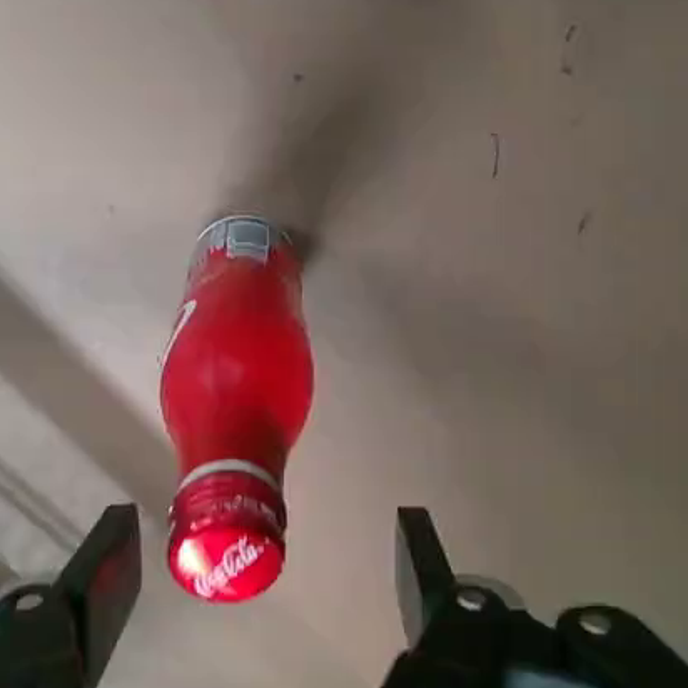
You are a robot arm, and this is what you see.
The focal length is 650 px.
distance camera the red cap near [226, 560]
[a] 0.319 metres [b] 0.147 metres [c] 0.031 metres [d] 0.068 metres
b
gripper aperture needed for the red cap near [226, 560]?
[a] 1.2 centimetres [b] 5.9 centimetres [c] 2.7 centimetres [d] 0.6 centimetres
c
